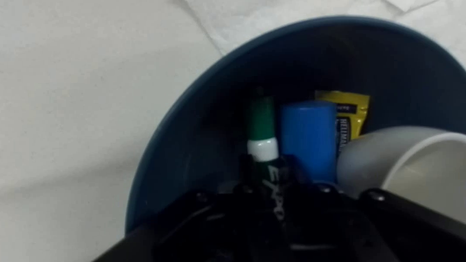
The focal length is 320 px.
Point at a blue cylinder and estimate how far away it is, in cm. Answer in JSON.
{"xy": [307, 118], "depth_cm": 14.8}
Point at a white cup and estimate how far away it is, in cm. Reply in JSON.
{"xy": [419, 161], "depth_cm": 15.2}
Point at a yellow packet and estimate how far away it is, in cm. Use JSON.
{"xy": [351, 102], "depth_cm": 16.6}
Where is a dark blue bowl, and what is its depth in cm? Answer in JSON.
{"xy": [203, 147], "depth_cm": 17.2}
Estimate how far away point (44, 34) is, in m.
0.154
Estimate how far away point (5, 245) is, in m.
0.176
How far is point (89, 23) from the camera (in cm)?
15.7
